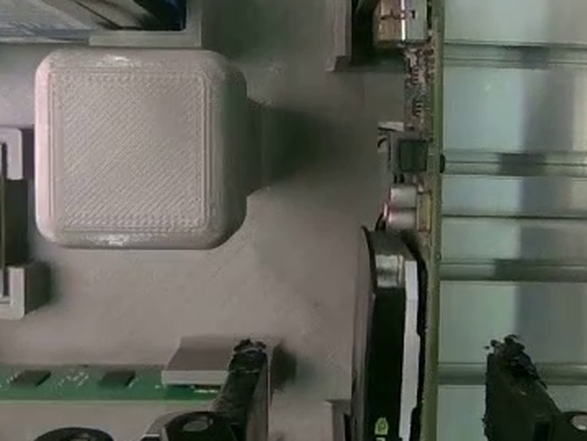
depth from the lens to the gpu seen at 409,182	16.4 centimetres
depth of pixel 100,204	9.3 centimetres
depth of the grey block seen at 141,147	9.1 centimetres
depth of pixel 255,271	23.7 centimetres
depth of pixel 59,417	24.5 centimetres
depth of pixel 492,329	23.9 centimetres
